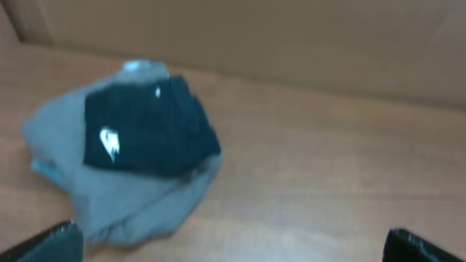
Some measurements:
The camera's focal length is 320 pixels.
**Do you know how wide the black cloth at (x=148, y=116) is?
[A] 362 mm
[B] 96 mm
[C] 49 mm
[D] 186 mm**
D

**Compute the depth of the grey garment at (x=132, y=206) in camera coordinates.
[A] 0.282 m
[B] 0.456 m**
B

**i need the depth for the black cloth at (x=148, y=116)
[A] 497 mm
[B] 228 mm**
A

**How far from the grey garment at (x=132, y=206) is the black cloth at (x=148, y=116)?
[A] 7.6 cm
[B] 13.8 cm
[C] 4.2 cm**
B

